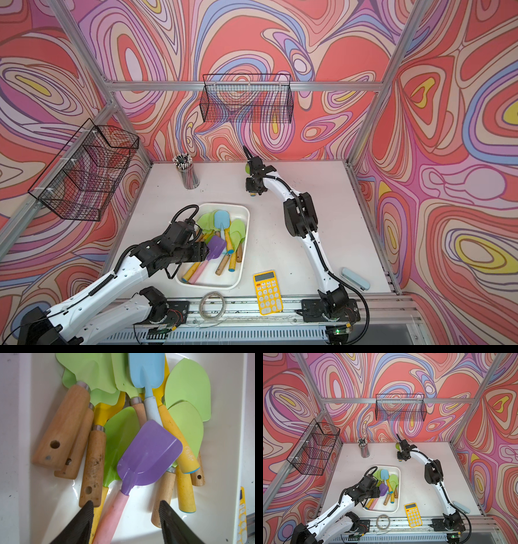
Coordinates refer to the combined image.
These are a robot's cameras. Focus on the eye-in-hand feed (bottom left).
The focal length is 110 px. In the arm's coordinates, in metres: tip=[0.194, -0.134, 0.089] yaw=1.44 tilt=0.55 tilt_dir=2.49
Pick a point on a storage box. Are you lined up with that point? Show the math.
Storage box: pixel (221, 452)
Spot straight below the gripper: (112, 482)
Error right in the image ~ 0.161 m
Error up in the image ~ 0.042 m
Image right, in the arm's axes = (cos(yaw), sin(yaw)) = (cos(1.44), sin(1.44)) = (0.130, 0.991)
Image up, in the arm's axes = (-sin(yaw), cos(yaw)) = (-0.991, 0.130)
Move = error right * image right + error up * image up = 0.161 * (0.130, 0.991) + 0.042 * (-0.991, 0.130) = (-0.021, 0.165) m
Target = tip + move = (0.194, -0.134) + (-0.021, 0.165) = (0.173, 0.031) m
Length of the move = sqrt((-0.021)**2 + 0.165**2) = 0.166 m
Lined up (within 0.02 m)? 0.166 >= 0.02, so no
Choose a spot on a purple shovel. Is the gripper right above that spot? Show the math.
Purple shovel: pixel (149, 452)
Spot straight below the gripper: (112, 482)
Error right in the image ~ 0.041 m
Error up in the image ~ 0.044 m
Image right, in the arm's axes = (cos(yaw), sin(yaw)) = (cos(1.44), sin(1.44)) = (0.130, 0.991)
Image up, in the arm's axes = (-sin(yaw), cos(yaw)) = (-0.991, 0.130)
Move = error right * image right + error up * image up = 0.041 * (0.130, 0.991) + 0.044 * (-0.991, 0.130) = (-0.038, 0.046) m
Target = tip + move = (0.194, -0.134) + (-0.038, 0.046) = (0.156, -0.088) m
Length of the move = sqrt((-0.038)**2 + 0.046**2) = 0.060 m
Lined up (within 0.02 m)? 0.060 >= 0.02, so no
